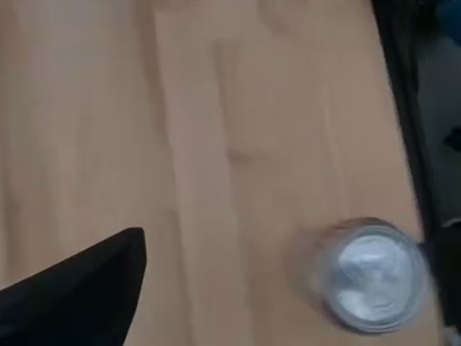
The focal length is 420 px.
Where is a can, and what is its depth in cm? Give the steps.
Pixel: (367, 277)
Opposite edges: (312, 264), (426, 287)
Span in the image = √((426 − 312)² + (287 − 264)²) = 116 px
Physical span ≈ 6.3 cm
Distance = focal length × physical span ÷ span in the image = 420 × 6.3 ÷ 116 = 22.8 cm
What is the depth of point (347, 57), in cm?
37.6
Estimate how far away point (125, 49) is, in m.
0.362
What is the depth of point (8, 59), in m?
0.353
